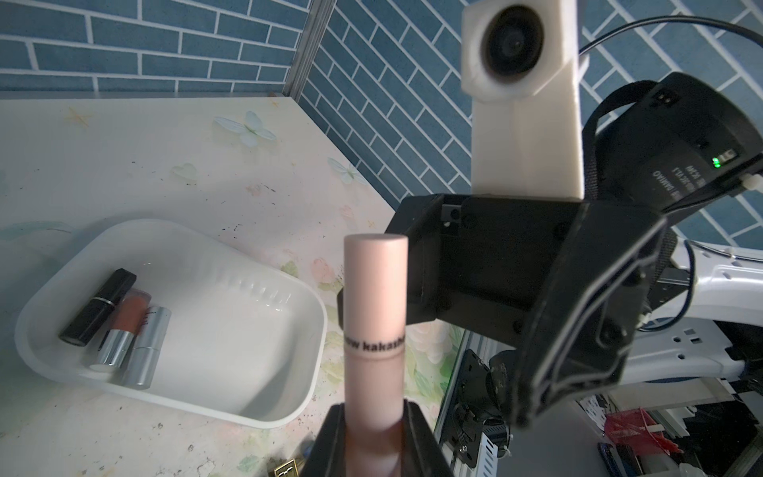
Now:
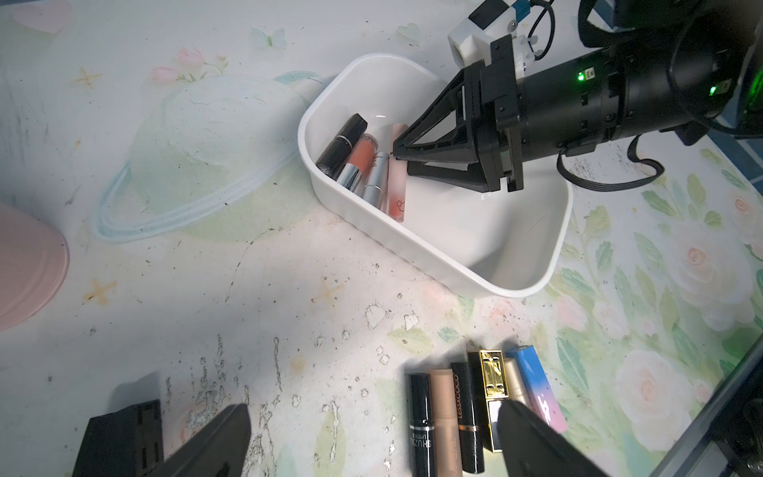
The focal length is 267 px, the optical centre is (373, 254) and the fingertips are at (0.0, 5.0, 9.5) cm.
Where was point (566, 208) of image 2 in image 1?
[323, 323]
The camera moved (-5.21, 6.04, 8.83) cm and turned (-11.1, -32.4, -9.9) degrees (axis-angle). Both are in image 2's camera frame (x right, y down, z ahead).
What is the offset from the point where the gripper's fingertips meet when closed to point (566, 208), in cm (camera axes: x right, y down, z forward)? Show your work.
Match in image 1: (323, 323)
Lens distortion: small
Without the rotation = (323, 323) rotated by (11.1, 32.4, 9.9) degrees = (471, 275)
Shift in x = 471 − 566 = -95 px
Pixels from centre = 471 − 373 = 98 px
Depth = (focal length × move right − pixels from centre × move ahead) ÷ shift = (267 × (-5.21) − 98 × 8.83) ÷ (-95) = (-1391.07 − 865.34) ÷ (-95) = -2256.41 ÷ (-95) = 23.8 cm
Right of the camera ≈ 17.2 cm
Down from the camera ≈ -3.9 cm
Offset = (right, down, depth) − fingertips = (17.2, -3.9, 23.8) − (0.0, 5.0, 9.5) = (17.2, -8.9, 14.3) cm
Between the fingers? no
